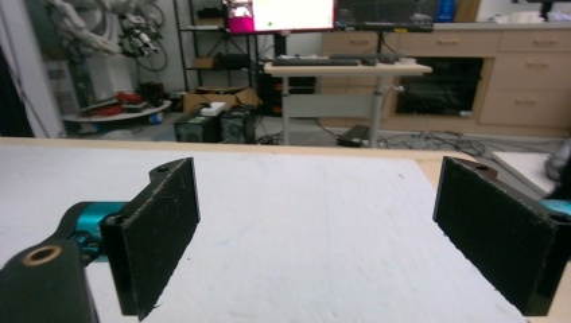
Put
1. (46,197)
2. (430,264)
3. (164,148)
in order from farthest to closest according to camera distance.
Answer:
1. (164,148)
2. (46,197)
3. (430,264)

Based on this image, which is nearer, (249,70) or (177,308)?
(177,308)

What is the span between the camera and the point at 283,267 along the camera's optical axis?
0.746ft

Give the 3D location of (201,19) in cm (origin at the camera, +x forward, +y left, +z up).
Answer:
(301.2, 86.7, 147.7)

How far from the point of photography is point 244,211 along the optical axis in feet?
0.971

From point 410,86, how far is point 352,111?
0.826m

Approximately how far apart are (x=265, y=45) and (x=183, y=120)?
1763 mm

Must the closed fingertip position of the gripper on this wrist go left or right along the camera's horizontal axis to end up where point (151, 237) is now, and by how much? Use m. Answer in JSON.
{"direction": "left", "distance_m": 0.041}

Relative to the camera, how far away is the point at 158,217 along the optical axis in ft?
0.241

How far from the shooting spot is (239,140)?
176.0 centimetres

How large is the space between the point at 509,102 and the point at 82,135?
138.20 inches

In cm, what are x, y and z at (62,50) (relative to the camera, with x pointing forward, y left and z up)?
(250.3, 192.1, 96.4)

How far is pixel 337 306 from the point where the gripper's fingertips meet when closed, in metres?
0.123

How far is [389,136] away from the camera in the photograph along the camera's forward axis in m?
2.423

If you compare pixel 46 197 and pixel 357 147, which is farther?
pixel 357 147

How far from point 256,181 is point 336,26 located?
153.9 centimetres

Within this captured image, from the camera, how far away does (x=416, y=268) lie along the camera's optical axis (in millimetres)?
225

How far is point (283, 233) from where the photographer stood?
26.5 centimetres

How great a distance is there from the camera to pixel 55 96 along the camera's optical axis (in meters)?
2.455

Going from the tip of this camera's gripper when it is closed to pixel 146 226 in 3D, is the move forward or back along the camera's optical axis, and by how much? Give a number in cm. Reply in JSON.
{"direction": "back", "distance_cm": 4.4}

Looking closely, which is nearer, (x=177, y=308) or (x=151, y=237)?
(x=151, y=237)

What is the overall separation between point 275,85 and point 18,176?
97.47 inches

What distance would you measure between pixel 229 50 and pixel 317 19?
71.59 inches

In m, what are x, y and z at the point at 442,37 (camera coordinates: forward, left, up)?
(2.199, -1.192, 0.948)

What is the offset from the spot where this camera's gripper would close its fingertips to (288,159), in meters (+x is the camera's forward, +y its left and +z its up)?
(0.295, 0.004, 0.012)

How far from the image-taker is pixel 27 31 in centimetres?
178.0

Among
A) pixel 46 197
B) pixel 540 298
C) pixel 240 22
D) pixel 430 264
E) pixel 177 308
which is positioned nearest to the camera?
pixel 540 298
